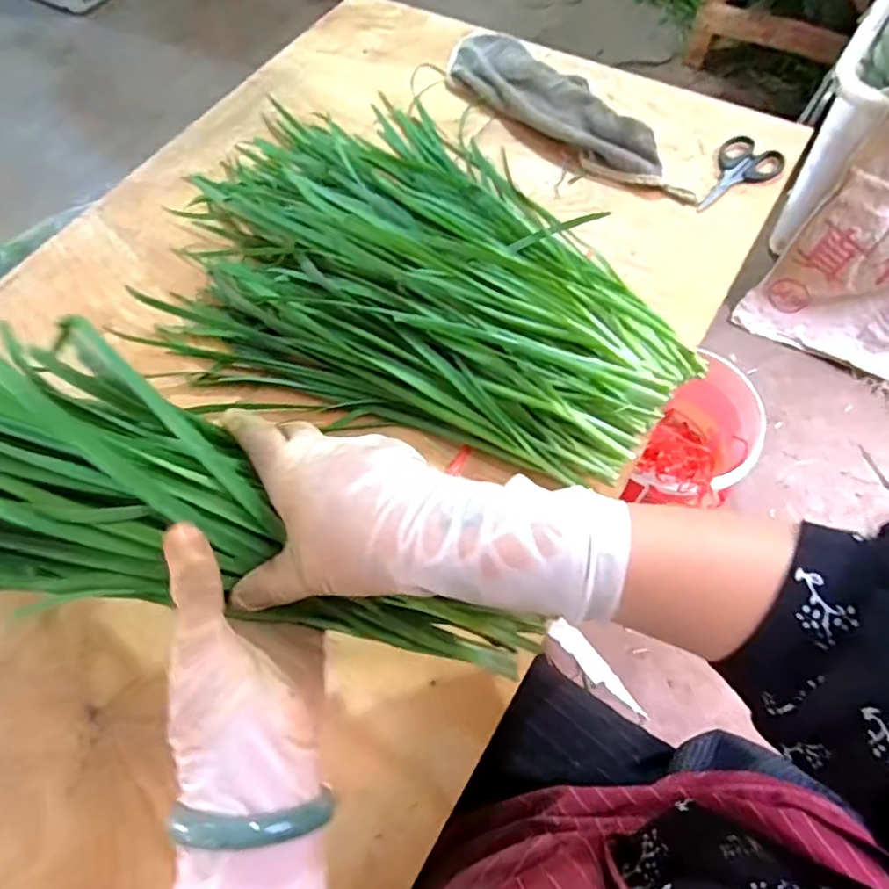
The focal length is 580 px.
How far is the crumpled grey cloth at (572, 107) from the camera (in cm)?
62.2
